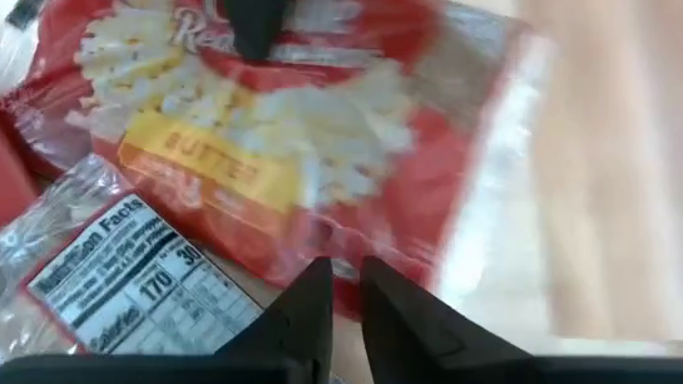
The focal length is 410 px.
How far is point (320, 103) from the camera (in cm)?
12.5
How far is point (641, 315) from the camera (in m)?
0.126
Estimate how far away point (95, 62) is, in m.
0.128
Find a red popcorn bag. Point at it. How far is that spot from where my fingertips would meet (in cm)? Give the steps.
Where the fingertips would meet: at (344, 273), depth ≈ 10.9 cm
Red popcorn bag: at (306, 154), depth ≈ 11.9 cm
Ahead = object depth − fingertip depth = 11.9 − 10.9 = 1.0 cm
Right of the fingertips ≈ -1.0 cm
Down from the fingertips ≈ -3.3 cm
Total distance = √(ahead² + right² + down²) = √(1.0² + (-1.0)² + (-3.3)²) = 3.6 cm
